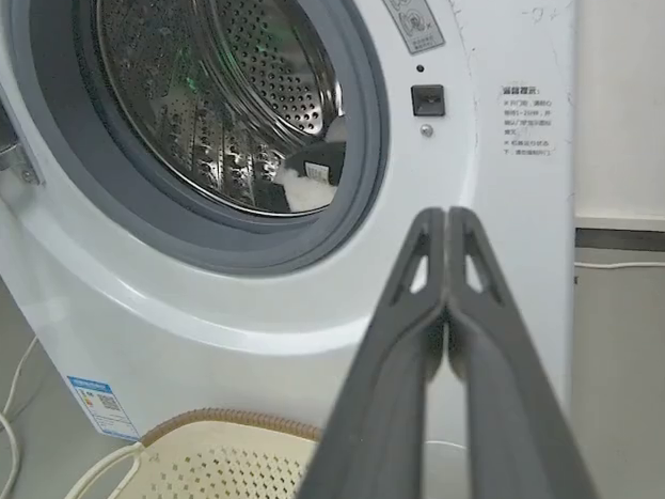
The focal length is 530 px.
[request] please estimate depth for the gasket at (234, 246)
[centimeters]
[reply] 54.1 cm
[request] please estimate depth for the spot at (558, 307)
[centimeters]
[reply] 38.3 cm
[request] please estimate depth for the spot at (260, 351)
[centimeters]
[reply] 54.7 cm
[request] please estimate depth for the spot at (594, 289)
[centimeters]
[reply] 81.7 cm
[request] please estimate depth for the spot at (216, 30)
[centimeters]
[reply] 69.3 cm
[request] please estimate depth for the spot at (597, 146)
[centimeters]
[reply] 79.2 cm
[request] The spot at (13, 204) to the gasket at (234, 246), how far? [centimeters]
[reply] 23.5 cm
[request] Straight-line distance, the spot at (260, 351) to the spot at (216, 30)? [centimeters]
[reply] 41.1 cm
